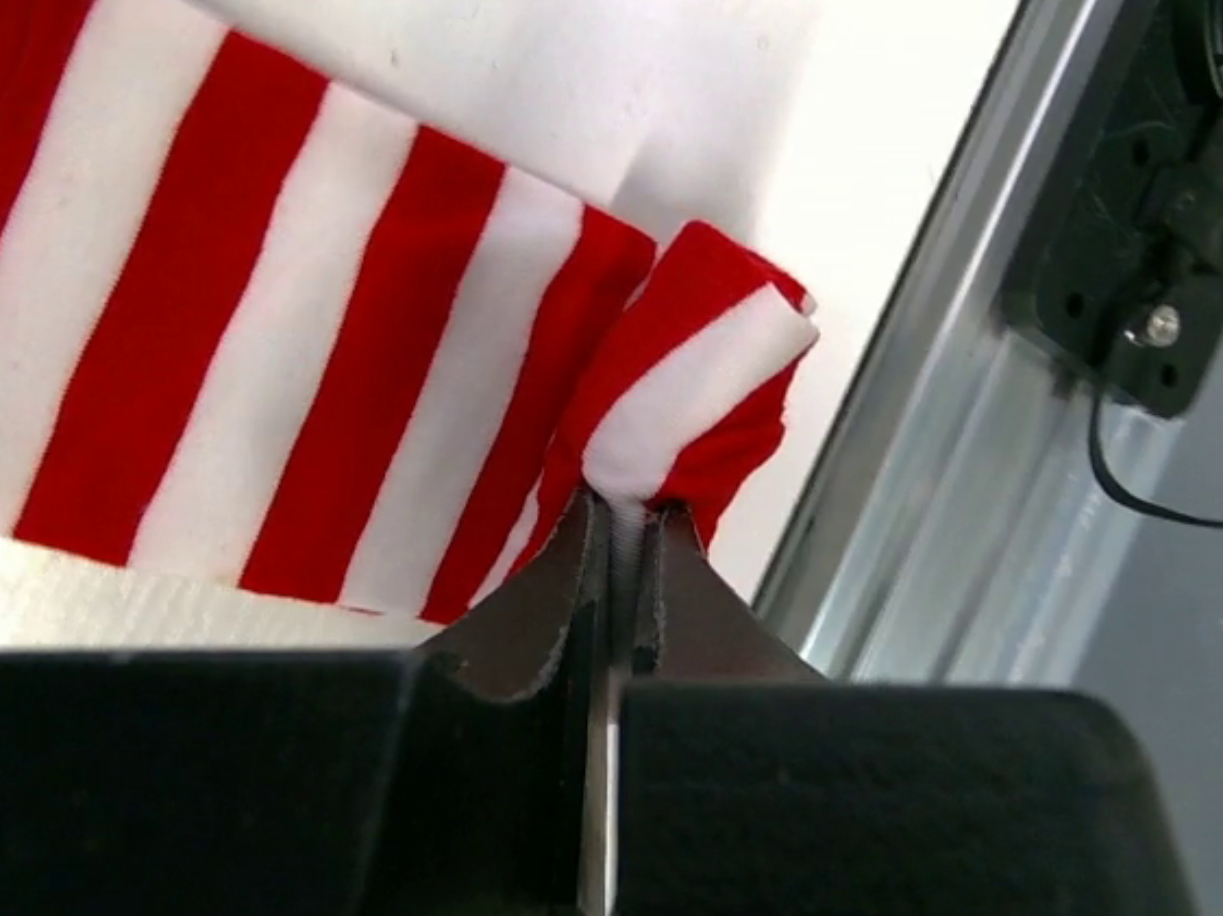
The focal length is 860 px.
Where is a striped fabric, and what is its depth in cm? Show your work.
Position in the image: (312, 353)
Edge pixels: (277, 593), (403, 116)
Span in pixels = sqrt((403 - 277)**2 + (593 - 116)**2) = 493 px
True span ~ 8.3 cm
Depth = focal length * true span / span in pixels = 860 * 8.3 / 493 = 14.5 cm
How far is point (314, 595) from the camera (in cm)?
14.6
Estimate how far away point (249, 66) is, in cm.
12.9
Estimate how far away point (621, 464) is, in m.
0.135
